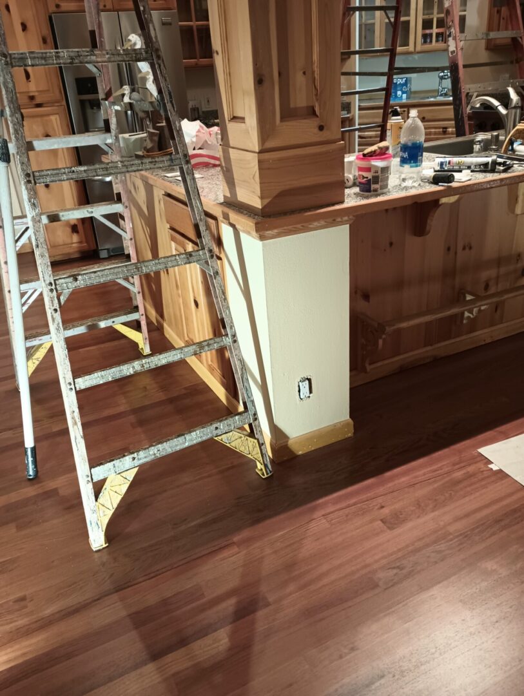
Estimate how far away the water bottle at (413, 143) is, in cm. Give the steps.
Endpoints: (414, 108), (410, 187)
Actual span ≈ 28.7 cm
Span in the image = √((414 - 410)² + (187 - 108)²) = 79 px
Focal length ≈ 570 px
Depth = focal length × actual span / span in the image = 570 × 28.7 / 79 = 207.1 cm
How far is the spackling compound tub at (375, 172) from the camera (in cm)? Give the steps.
Endpoints: (373, 155), (373, 193)
Actual span ≈ 12.5 cm
Span in the image = 193 - 155 = 38 px
Depth = focal length × actual span / span in the image = 570 × 12.5 / 38 = 187.5 cm
